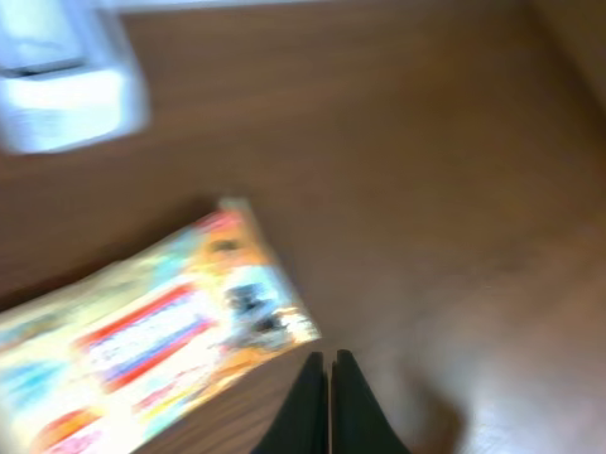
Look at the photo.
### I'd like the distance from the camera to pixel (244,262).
0.335 m

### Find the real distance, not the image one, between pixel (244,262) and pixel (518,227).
0.378 m

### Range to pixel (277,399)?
0.344 m

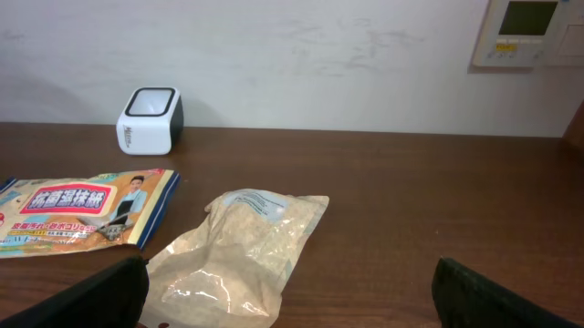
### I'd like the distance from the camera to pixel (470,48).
0.545 m

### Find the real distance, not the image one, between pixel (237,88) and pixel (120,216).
0.349 m

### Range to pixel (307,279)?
0.295 m

